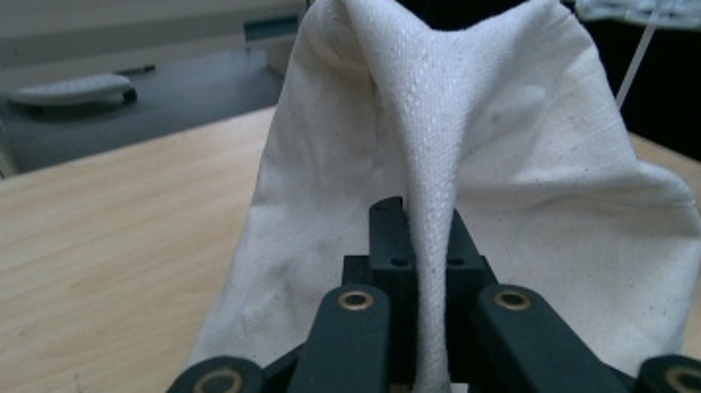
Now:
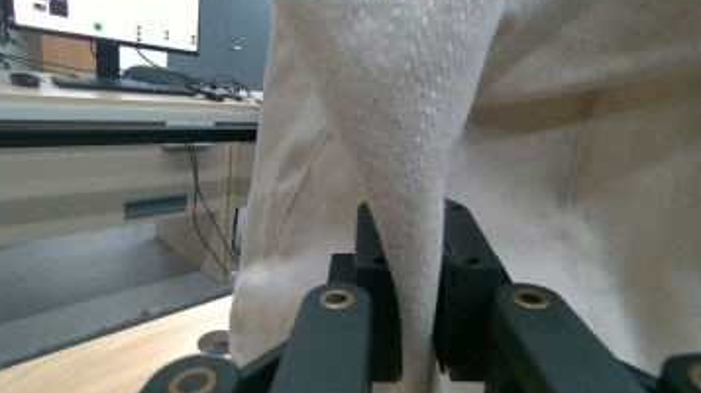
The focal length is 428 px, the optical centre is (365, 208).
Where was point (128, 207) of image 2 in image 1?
[248, 28]
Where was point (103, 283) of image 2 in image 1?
[231, 106]
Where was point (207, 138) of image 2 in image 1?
out of view
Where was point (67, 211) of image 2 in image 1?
[198, 32]
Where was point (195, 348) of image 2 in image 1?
hidden
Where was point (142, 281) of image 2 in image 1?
[264, 105]
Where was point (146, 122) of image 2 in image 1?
out of view
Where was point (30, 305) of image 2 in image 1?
[179, 123]
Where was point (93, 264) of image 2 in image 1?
[219, 90]
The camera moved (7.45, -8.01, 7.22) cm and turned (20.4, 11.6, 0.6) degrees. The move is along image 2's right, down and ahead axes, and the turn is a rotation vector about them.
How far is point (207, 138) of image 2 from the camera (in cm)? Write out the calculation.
Same point in image 1: out of view, so can't triangulate
Depth by eye ≈ 128.5 cm
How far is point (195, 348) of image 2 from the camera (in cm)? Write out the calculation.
Same point in image 1: hidden, so can't triangulate
Depth by eye ≈ 48.5 cm
